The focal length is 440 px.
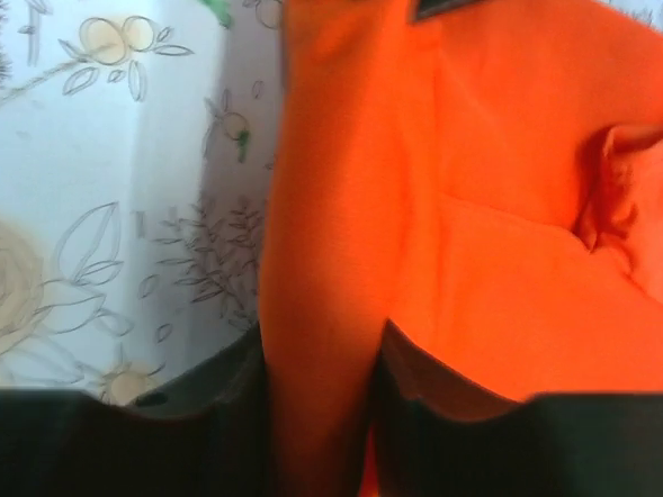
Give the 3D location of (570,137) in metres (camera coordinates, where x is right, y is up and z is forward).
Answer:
(0.107, 0.050, 0.199)

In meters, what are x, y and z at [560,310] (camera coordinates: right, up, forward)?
(0.101, -0.028, 0.195)

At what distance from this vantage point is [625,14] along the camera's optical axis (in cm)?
21.8

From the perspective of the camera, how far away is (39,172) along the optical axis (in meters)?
0.12

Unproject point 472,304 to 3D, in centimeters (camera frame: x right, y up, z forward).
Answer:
(5.5, -2.2, 17.4)

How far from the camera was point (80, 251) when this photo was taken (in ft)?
0.41

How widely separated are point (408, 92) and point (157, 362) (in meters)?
0.12

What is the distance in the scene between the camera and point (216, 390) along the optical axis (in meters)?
0.08

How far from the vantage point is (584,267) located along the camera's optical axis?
0.657 feet

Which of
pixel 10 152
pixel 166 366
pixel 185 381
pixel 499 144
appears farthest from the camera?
pixel 499 144

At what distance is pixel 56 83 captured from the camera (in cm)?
12.1

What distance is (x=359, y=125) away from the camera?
11.6cm

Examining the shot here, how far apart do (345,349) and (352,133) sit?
5.4 cm

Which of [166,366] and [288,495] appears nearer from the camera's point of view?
[288,495]

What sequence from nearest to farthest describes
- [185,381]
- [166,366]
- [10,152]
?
1. [185,381]
2. [10,152]
3. [166,366]

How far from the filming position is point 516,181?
0.19 meters

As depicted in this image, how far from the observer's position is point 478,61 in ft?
0.57

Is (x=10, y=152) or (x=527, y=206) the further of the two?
(x=527, y=206)

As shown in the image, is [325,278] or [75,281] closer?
[325,278]

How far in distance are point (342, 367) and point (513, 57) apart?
0.499 ft

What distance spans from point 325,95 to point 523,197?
0.11 meters

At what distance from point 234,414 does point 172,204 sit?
8.7cm

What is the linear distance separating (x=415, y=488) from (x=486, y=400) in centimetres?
2.1
